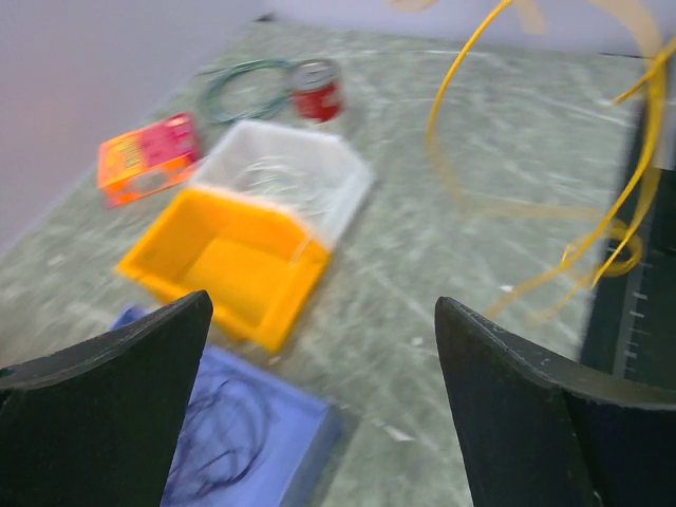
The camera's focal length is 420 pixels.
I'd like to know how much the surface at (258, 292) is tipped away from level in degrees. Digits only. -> 1
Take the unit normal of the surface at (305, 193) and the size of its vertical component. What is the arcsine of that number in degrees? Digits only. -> 89
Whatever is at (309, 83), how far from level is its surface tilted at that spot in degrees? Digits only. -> 2
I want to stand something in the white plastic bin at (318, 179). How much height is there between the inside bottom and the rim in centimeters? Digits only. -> 7.5
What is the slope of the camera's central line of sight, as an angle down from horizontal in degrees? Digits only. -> 54
